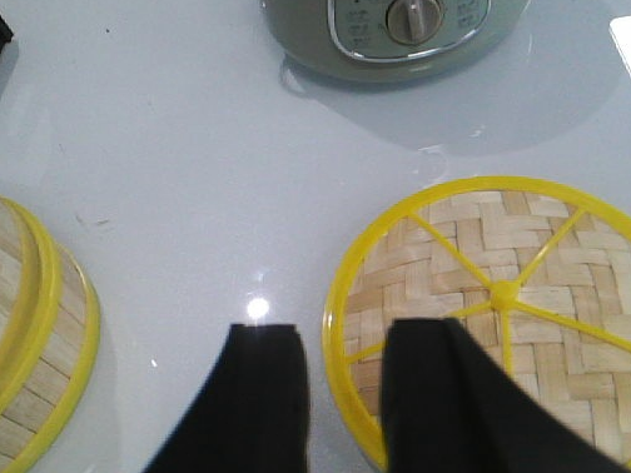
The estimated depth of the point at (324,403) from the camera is 38 cm.
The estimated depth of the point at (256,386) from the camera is 10 cm.
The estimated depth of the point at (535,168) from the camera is 45 cm.
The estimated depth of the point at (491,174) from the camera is 46 cm.
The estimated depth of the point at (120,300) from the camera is 45 cm.
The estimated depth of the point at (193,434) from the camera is 9 cm.
